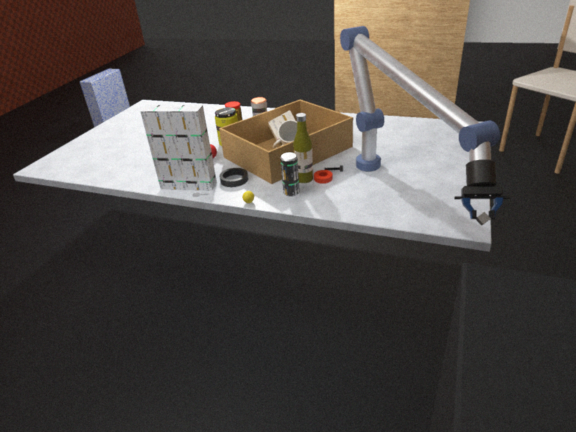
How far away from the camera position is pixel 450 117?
1.16 metres

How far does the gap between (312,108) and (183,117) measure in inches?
24.32

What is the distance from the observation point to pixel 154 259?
2.19 m

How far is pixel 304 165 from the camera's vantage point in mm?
1463

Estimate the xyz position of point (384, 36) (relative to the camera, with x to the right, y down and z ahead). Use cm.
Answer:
(57.9, -108.2, 266.8)

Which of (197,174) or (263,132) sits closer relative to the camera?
(197,174)

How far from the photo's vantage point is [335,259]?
2.09 metres

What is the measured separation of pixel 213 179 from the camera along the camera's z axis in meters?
1.51

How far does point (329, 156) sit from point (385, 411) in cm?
89.6

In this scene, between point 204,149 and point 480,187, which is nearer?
point 480,187

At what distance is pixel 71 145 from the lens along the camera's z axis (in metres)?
1.90

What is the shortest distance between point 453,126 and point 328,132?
0.53 metres

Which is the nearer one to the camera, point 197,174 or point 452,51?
point 197,174

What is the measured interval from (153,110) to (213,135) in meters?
0.54

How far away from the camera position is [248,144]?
152.0 centimetres

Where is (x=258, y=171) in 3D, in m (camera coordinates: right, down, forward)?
(-0.104, -0.155, 1.546)

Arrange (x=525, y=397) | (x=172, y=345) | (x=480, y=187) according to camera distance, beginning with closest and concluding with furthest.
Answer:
(x=525, y=397), (x=480, y=187), (x=172, y=345)

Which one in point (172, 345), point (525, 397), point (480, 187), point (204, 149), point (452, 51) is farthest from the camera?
point (452, 51)

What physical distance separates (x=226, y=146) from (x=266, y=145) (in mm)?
184

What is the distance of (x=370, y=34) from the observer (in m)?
2.69

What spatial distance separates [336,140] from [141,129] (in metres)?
0.93

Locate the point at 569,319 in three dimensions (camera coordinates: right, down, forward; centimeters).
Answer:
(27.0, 9.9, 42.4)

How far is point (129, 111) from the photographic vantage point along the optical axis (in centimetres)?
221.3
